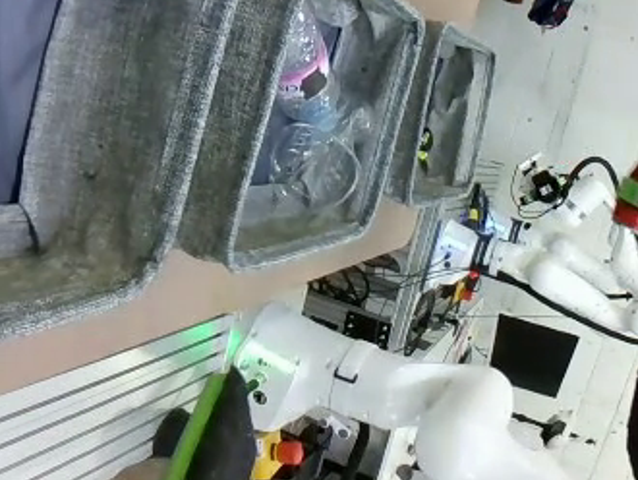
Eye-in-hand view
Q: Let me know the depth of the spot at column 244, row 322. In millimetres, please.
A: 1012 millimetres
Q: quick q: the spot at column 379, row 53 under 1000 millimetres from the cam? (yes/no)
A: Yes
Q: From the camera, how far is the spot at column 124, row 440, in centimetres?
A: 81.1 centimetres
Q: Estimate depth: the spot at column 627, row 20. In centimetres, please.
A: 360.9 centimetres
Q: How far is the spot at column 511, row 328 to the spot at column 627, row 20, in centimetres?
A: 201.6 centimetres
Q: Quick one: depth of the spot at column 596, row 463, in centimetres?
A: 349.3 centimetres
